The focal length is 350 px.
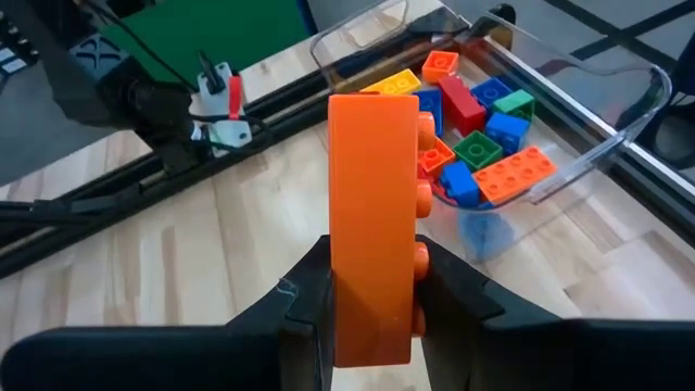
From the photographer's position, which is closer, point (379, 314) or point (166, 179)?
point (379, 314)

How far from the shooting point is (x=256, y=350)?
3.4 centimetres

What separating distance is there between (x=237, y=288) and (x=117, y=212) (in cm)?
20.5

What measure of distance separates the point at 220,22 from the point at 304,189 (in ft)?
3.671

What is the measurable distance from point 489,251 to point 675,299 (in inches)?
4.90

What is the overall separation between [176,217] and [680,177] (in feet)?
1.598

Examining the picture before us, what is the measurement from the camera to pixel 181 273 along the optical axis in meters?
0.369

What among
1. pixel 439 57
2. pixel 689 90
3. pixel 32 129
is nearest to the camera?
pixel 439 57

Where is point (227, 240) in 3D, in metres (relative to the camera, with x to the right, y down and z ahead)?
(-0.126, 0.051, 0.377)

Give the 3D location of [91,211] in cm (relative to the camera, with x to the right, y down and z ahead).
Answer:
(-30.1, 2.1, 41.5)

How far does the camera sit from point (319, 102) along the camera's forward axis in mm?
442

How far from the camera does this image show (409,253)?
8.0 cm

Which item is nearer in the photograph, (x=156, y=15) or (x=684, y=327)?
(x=684, y=327)

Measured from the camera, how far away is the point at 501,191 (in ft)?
0.967

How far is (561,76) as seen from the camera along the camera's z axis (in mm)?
336

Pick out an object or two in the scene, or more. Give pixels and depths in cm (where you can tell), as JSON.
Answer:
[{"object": "studded plastic building blocks", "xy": [478, 152], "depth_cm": 32.9}, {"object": "clear plastic box", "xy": [592, 152]}]

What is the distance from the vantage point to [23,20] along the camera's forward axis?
0.285m

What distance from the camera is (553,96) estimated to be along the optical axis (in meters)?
0.345
